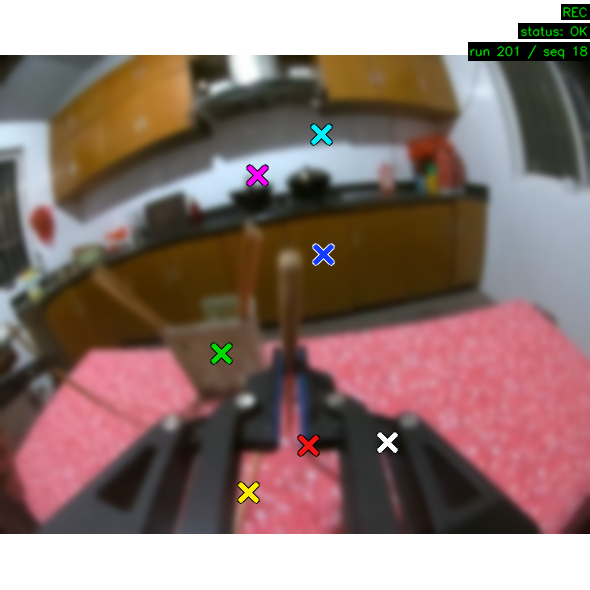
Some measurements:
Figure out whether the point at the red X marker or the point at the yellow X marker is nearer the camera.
the point at the red X marker
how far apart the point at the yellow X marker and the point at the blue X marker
133 cm
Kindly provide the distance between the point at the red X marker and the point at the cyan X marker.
202 cm
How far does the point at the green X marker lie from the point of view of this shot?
30 cm
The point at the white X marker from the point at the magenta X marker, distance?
194 cm
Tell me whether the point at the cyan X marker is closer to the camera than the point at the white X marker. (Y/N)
N
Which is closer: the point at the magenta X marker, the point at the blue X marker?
the point at the blue X marker
